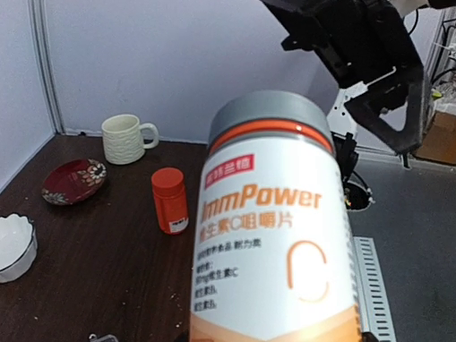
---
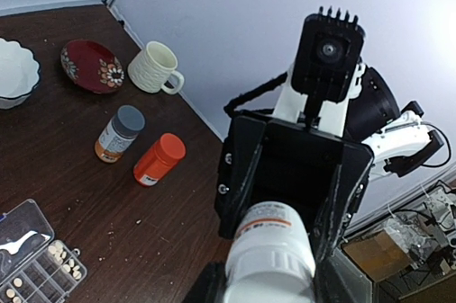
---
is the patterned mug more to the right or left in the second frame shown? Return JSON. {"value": "left"}
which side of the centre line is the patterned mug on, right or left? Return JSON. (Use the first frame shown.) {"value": "left"}
